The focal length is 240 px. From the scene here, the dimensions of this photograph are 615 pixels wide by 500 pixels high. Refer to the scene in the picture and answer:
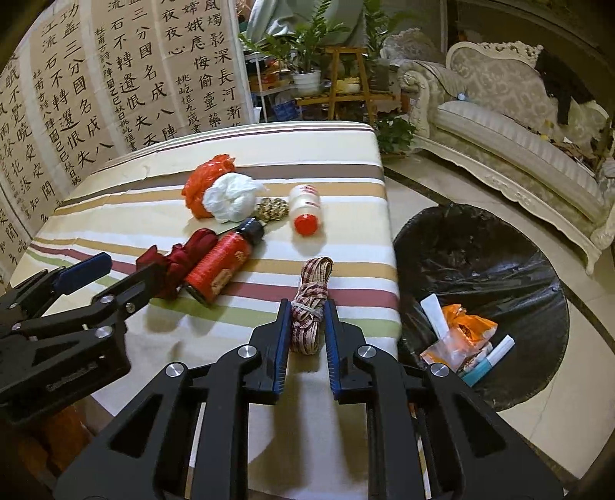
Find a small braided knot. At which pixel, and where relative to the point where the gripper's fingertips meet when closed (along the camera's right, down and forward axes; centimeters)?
[271, 209], offset (-3.1, -6.9, 6.2)

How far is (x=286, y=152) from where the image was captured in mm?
290

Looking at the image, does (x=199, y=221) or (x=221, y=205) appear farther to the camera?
(x=199, y=221)

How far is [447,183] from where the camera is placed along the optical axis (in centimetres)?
126.8

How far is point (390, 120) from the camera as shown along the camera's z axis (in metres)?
1.307

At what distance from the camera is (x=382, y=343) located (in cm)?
11.9

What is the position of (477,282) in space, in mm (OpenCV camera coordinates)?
(233, 46, 265)

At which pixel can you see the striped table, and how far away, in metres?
(346, 180), 0.230 metres

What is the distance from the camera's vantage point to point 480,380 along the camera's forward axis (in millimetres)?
201

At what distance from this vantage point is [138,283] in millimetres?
102

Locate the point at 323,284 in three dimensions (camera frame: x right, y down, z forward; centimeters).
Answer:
(0.8, 2.0, 13.0)

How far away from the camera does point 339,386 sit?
0.217 ft

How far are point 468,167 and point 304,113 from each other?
1.133 metres

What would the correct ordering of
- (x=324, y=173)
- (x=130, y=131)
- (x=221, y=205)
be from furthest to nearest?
(x=130, y=131), (x=324, y=173), (x=221, y=205)

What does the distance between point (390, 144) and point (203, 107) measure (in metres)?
1.039

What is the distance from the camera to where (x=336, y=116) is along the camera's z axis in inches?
47.15

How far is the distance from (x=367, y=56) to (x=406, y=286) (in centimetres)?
122.5

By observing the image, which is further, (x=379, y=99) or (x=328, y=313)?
(x=379, y=99)

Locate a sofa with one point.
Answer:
[511,153]

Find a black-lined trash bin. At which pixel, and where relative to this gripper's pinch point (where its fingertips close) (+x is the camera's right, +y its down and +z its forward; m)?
[480, 262], offset (0.276, -0.015, 0.180)

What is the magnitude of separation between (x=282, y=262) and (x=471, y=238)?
30.9cm
